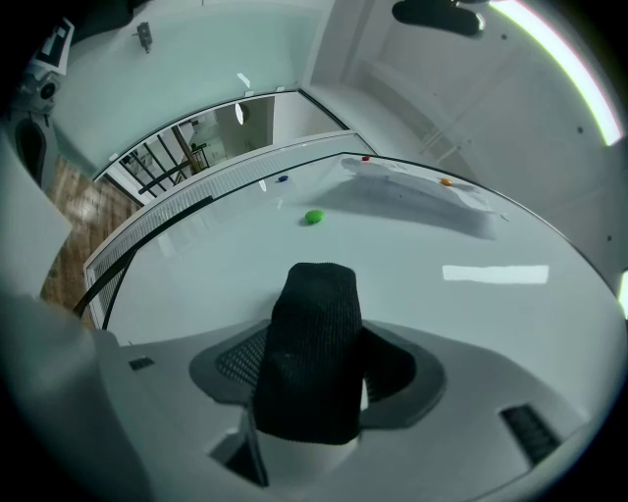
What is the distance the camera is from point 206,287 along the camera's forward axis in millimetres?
141

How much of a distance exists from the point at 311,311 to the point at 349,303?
0.03m

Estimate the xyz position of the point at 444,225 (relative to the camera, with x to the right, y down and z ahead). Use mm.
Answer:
(160, -31, 145)

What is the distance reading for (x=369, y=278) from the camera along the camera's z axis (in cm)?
11.9

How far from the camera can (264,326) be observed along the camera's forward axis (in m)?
0.10

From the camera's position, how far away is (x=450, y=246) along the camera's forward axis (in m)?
0.12

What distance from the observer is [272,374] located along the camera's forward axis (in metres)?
0.08

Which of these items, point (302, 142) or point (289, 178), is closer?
point (289, 178)

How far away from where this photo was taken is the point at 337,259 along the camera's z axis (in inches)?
5.54

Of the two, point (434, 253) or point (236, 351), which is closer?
point (236, 351)

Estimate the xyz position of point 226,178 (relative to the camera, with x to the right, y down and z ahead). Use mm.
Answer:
(-417, -337, 599)

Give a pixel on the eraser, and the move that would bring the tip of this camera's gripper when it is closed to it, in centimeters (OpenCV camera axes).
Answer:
[315, 332], offset (0.8, 0.0, -1.9)

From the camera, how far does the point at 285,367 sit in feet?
0.26

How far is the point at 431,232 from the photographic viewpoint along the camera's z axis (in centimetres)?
14.1

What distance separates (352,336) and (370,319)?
18mm

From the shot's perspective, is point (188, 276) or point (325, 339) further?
point (188, 276)

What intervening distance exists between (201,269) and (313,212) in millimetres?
169

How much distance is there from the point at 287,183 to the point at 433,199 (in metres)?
0.30
